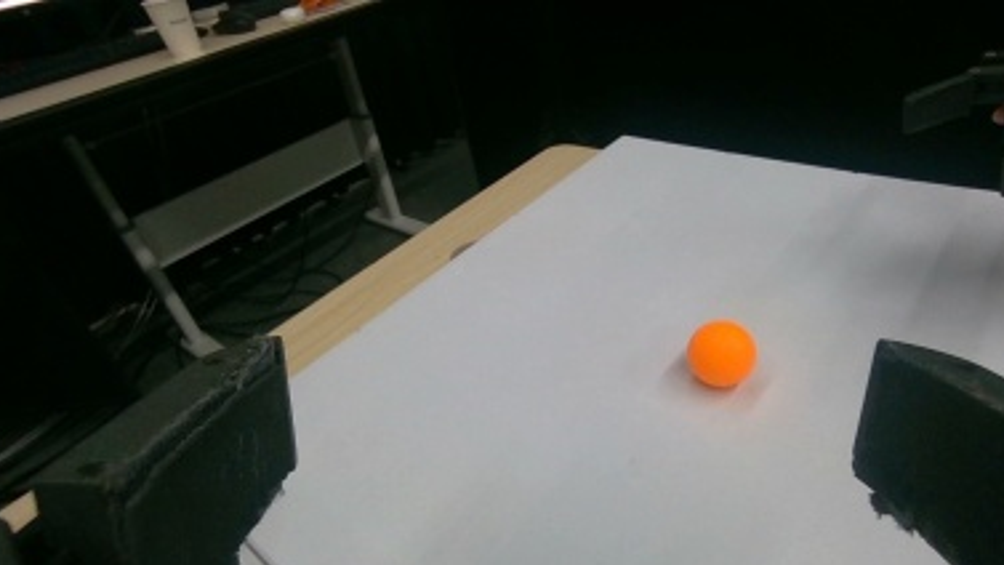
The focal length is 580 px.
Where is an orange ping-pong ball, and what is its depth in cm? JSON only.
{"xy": [723, 345], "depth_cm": 33.9}
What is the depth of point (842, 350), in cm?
37.2
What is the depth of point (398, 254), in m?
0.584
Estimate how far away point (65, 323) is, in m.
1.198
